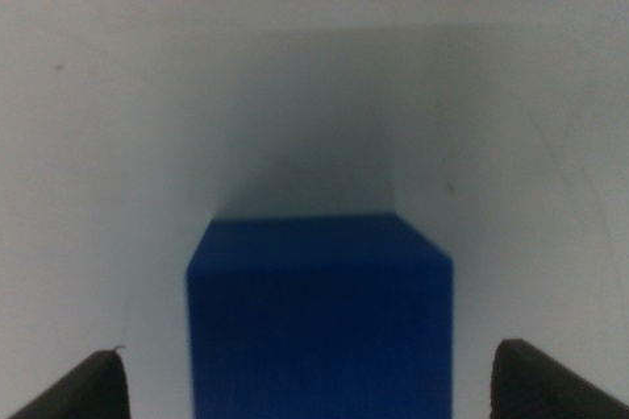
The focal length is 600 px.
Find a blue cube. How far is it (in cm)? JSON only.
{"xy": [320, 344], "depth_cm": 11.6}
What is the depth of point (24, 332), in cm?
16.3
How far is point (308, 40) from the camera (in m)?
0.152
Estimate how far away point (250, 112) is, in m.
0.154
